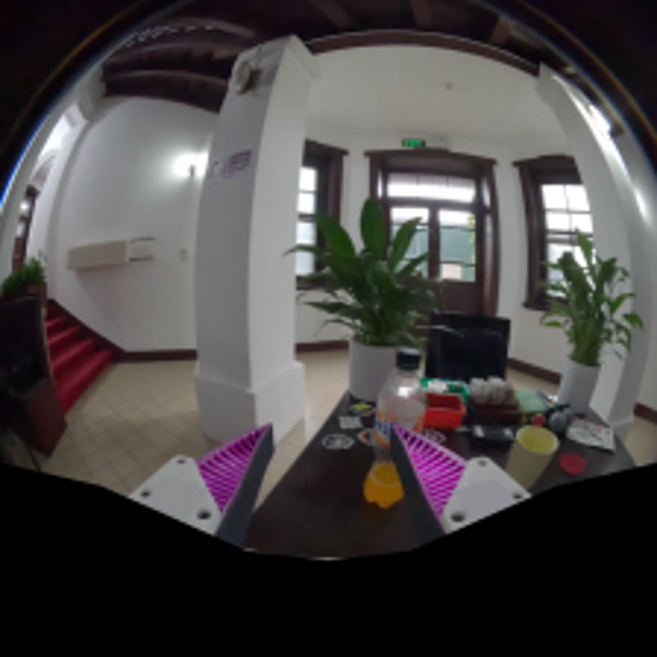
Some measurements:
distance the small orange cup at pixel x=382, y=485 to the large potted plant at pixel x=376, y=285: 0.461m
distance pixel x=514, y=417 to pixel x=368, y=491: 0.451m
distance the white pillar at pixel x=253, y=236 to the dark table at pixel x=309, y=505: 1.197m
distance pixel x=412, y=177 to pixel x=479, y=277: 1.862m
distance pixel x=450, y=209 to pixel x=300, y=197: 2.272m
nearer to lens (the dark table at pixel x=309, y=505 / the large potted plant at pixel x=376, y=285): the dark table
